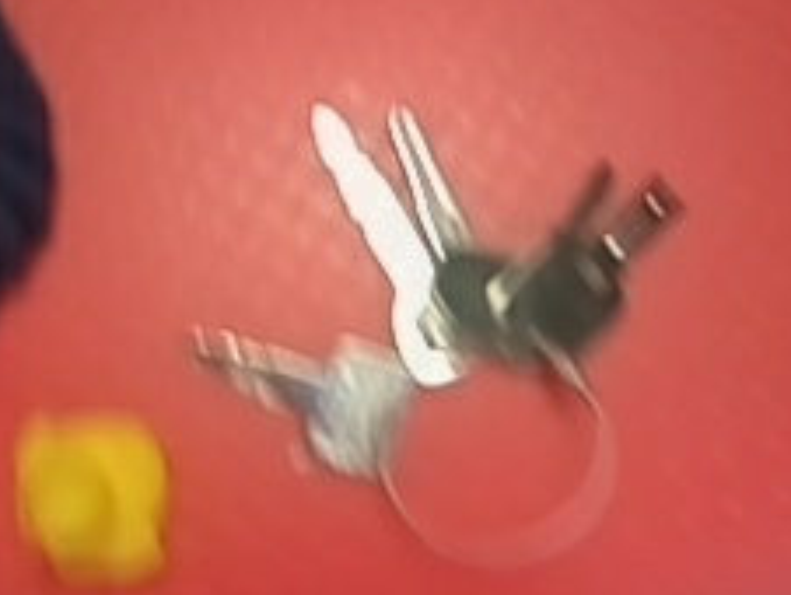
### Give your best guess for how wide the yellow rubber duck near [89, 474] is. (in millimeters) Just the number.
28

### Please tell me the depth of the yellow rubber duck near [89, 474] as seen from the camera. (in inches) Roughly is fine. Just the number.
9

